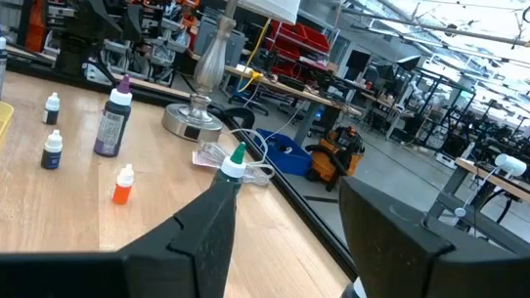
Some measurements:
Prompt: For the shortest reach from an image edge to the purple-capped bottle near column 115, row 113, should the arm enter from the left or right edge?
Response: Left.

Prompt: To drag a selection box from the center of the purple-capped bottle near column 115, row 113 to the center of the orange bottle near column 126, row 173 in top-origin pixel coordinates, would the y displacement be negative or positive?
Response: Positive.

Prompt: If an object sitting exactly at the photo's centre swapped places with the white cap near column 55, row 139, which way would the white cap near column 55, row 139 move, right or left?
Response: Right.

